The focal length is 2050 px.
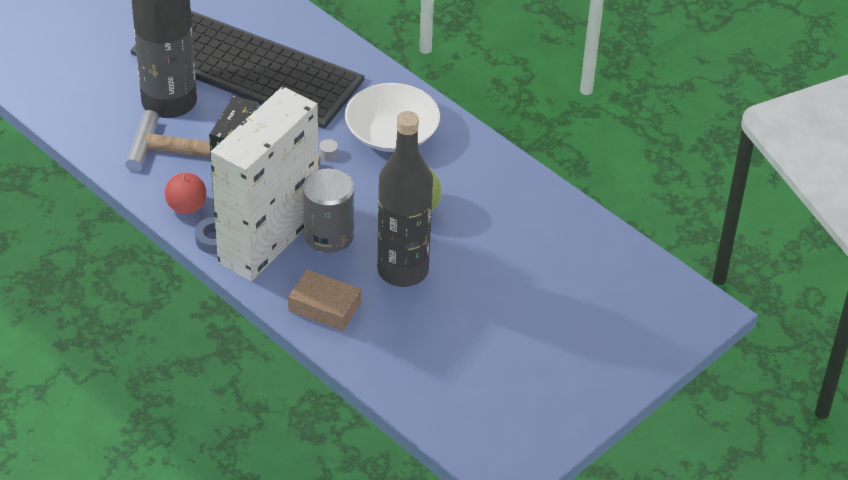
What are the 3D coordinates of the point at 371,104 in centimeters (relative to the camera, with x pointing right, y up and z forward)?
(-8.2, 21.3, 321.6)

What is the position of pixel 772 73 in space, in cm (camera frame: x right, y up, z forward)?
(78.7, 37.6, 462.3)

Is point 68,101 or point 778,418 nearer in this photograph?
point 68,101

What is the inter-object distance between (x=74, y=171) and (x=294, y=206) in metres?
0.384

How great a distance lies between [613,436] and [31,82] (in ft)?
3.665

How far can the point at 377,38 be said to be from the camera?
15.305ft

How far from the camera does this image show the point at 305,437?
3878 millimetres

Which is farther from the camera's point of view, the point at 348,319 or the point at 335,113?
the point at 335,113

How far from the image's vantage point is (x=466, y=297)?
9.733 feet

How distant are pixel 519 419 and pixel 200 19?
0.944 m

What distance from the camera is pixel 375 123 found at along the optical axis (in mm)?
3205

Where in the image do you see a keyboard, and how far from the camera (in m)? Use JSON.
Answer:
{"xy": [266, 68], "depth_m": 3.270}

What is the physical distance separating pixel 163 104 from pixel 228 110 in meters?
0.251

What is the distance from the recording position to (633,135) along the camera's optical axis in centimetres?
447.1

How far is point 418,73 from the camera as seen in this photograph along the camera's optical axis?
4.588m

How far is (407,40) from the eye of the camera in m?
4.663

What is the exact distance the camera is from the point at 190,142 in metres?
3.133

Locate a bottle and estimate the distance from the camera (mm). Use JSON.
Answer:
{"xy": [404, 209], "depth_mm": 2859}

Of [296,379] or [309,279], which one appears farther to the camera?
[296,379]
